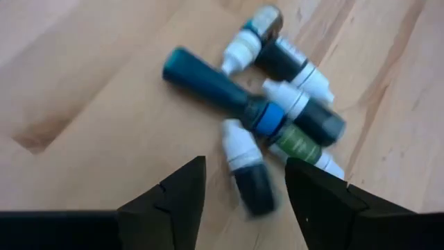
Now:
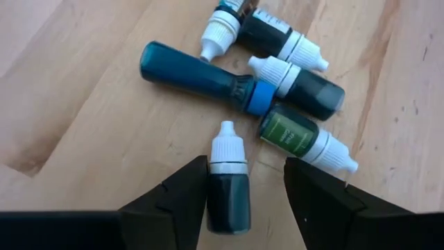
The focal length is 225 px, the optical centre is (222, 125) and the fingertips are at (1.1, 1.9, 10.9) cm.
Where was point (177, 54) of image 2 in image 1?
[201, 64]
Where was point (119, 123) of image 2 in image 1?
[131, 117]
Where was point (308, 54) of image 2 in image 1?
[318, 86]
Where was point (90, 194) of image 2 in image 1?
[91, 181]
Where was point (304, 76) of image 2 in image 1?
[313, 104]
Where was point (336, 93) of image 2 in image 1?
[338, 124]
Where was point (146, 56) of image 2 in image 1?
[171, 59]
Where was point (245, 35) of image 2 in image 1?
[264, 58]
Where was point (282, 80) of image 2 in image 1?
[293, 106]
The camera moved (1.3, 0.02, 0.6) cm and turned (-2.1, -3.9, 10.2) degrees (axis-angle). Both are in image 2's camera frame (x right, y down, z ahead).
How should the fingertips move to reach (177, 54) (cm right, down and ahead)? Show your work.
Match in image 1: (201, 64)
Lens distortion: small
Without the rotation = (201, 64) rotated by (2.1, 3.9, -10.2) degrees = (205, 59)
Shift in x = 205 − 177 = 28 px
Pixels from centre = 205 − 222 = -17 px
Depth = (focal length × move right − pixels from centre × move ahead) / shift = (225 × 1.3 − (-17) × 0.6) / 28 = (292.5 − (-10.2)) / 28 = 302.7 / 28 = 10.8 cm
Right of the camera = (x − centre x) × depth / focal length = (177 − 222) × 10.8 / 225 = -2.2 cm
Down from the camera = (y − centre y) × depth / focal length = (54 − 125) × 10.8 / 225 = -3.4 cm
From the fingertips = (right, down, depth) − fingertips = (-2.2, -3.4, 10.8) − (1.1, 1.9, 10.9) = (-3.3, -5.3, -0.1) cm
Between the fingers? no
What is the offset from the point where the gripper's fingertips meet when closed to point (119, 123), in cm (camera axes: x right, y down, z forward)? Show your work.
Match in image 1: (131, 117)
Lens distortion: small
Without the rotation = (131, 117) rotated by (2.1, 3.9, -10.2) degrees = (148, 124)
Shift in x = 148 − 119 = 29 px
Pixels from centre = 148 − 222 = -74 px
Depth = (focal length × move right − pixels from centre × move ahead) / shift = (225 × 1.3 − (-74) × 0.6) / 29 = (292.5 − (-44.4)) / 29 = 336.9 / 29 = 11.6 cm
Right of the camera = (x − centre x) × depth / focal length = (119 − 222) × 11.6 / 225 = -5.3 cm
Down from the camera = (y − centre y) × depth / focal length = (123 − 125) × 11.6 / 225 = -0.1 cm
From the fingertips = (right, down, depth) − fingertips = (-5.3, -0.1, 11.6) − (1.1, 1.9, 10.9) = (-6.4, -2.0, 0.7) cm
Between the fingers? no
